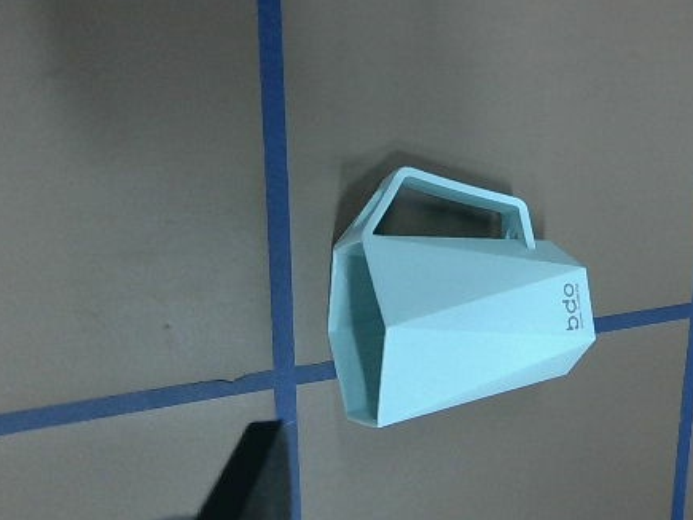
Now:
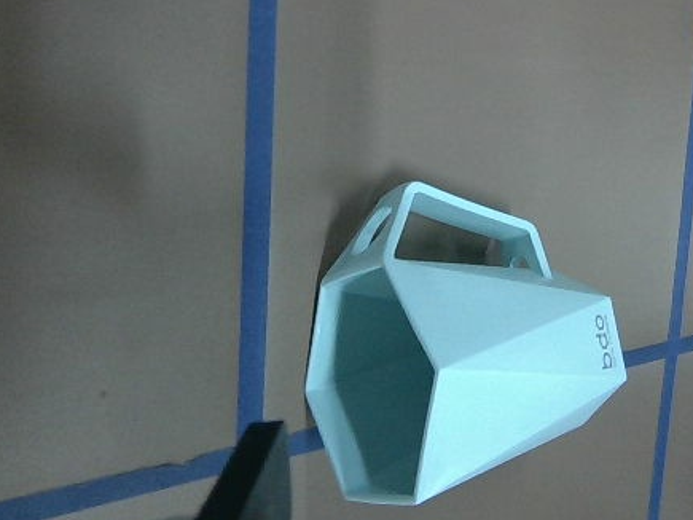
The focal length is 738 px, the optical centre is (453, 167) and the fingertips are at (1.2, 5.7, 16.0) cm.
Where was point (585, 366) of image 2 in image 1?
[547, 327]
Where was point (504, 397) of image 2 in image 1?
[455, 351]
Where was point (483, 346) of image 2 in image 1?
[434, 310]
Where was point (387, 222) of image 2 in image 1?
[374, 203]
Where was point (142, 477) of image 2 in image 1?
[202, 388]
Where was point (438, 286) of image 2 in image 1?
[405, 258]
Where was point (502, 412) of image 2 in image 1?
[455, 362]
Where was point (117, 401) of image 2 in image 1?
[178, 332]
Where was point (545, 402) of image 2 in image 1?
[501, 356]
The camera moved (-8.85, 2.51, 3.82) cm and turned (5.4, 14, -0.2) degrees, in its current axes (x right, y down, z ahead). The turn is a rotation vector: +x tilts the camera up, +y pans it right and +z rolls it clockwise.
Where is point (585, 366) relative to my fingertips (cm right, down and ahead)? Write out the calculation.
Match in image 1: (547, 327)
Lens distortion: small
Corrected for the turn = (547, 327) rotated by (-5.4, -14, 0.2) degrees = (365, 402)
Disparity in x = 365 − 585 = -220 px
Pixels from centre = 365 − 453 = -88 px
Depth = (focal length × move right − pixels from centre × move ahead) ÷ disparity = (738 × (-8.85) − (-88) × 3.82) ÷ (-220) = (-6531.3 − (-336.16)) ÷ (-220) = -6195.14 ÷ (-220) = 28.2 cm
Right of the camera = (x − centre x) × depth ÷ focal length = (585 − 453) × 28.2 ÷ 738 = 5.0 cm
Down from the camera = (y − centre y) × depth ÷ focal length = (366 − 167) × 28.2 ÷ 738 = 7.6 cm
Offset = (right, down, depth) − fingertips = (5.0, 7.6, 28.2) − (1.2, 5.7, 16.0) = (3.8, 1.9, 12.2) cm
Between the fingers? no
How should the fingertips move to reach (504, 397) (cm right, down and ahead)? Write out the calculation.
Match in image 1: (455, 351)
Lens distortion: small
Corrected for the turn = (455, 351) rotated by (-5.4, -14, 0.2) degrees = (267, 434)
Disparity in x = 267 − 504 = -237 px
Pixels from centre = 267 − 453 = -186 px
Depth = (focal length × move right − pixels from centre × move ahead) ÷ disparity = (738 × (-8.85) − (-186) × 3.82) ÷ (-237) = (-6531.3 − (-710.52)) ÷ (-237) = -5820.78 ÷ (-237) = 24.6 cm
Right of the camera = (x − centre x) × depth ÷ focal length = (504 − 453) × 24.6 ÷ 738 = 1.7 cm
Down from the camera = (y − centre y) × depth ÷ focal length = (397 − 167) × 24.6 ÷ 738 = 7.7 cm
Offset = (right, down, depth) − fingertips = (1.7, 7.7, 24.6) − (1.2, 5.7, 16.0) = (0.5, 2.0, 8.6) cm
Between the fingers? no
